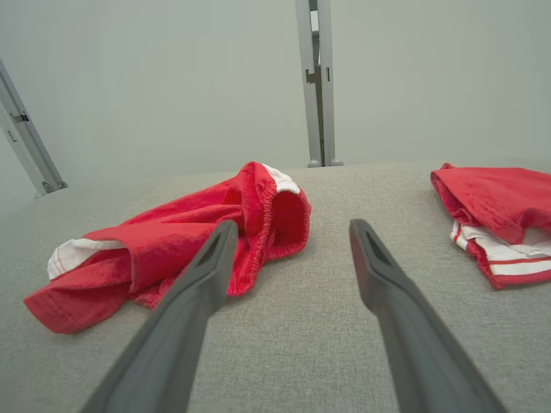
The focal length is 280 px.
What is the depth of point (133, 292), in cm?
27.0
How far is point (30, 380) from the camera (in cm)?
23.5
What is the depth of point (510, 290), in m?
0.24
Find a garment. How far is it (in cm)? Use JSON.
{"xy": [120, 264], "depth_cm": 26.5}
